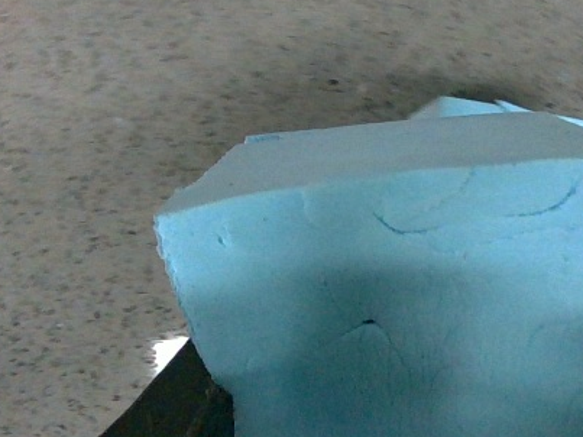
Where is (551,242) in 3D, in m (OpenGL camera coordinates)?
(0.030, -0.003, -0.064)

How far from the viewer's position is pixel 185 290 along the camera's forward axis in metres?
0.070

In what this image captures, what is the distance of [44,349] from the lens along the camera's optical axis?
9.27 inches

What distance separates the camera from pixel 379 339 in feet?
0.226

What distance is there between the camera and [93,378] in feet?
0.776

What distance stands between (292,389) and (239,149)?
40 mm

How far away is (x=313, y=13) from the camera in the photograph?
0.769 ft

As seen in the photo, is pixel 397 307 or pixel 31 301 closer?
pixel 397 307

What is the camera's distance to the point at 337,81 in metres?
0.236

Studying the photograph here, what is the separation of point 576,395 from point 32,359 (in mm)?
217

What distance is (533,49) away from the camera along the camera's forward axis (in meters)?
0.234

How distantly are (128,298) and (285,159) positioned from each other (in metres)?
0.171

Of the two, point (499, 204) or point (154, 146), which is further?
point (154, 146)

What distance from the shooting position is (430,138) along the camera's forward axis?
81mm

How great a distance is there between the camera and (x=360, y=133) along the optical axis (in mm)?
90

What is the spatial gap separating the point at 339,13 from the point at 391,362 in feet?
0.638

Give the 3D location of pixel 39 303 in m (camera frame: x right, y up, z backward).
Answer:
(-0.096, -0.032, -0.234)

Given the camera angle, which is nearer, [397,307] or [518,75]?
[397,307]

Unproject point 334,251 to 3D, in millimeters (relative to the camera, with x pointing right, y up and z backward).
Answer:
(5, -4, -67)

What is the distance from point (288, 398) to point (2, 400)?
20.4 cm

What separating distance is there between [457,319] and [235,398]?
0.094 feet
